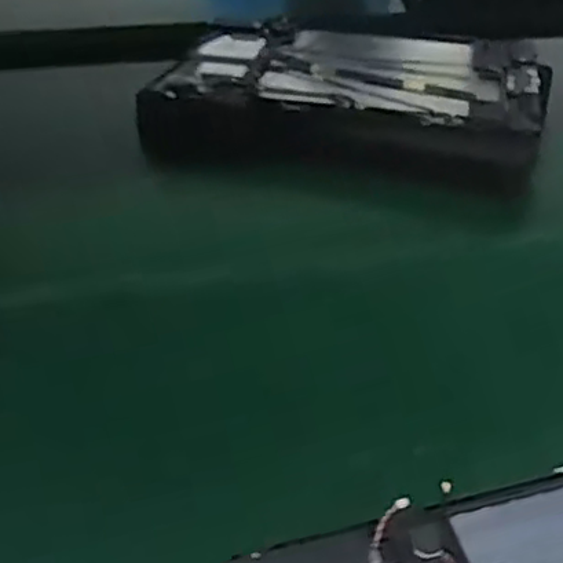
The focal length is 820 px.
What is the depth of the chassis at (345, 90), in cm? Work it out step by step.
Edges: (136, 94), (546, 118)
Real size ≈ 27.2 cm
Size in the image = √((546 - 136)² + (118 - 94)²) = 411 px
Depth = focal length · real size / size in the image = 820 · 27.2 / 411 = 54.3 cm
